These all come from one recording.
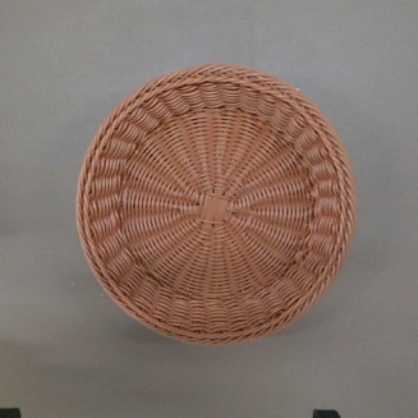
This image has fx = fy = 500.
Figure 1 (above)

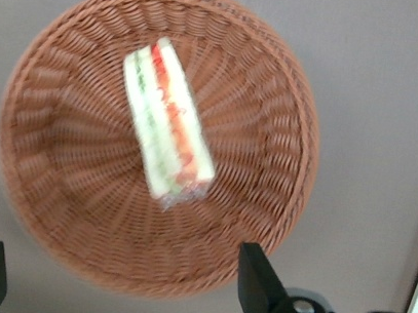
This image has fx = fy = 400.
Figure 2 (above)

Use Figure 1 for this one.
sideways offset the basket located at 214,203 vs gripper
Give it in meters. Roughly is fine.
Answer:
Right 0.02 metres.
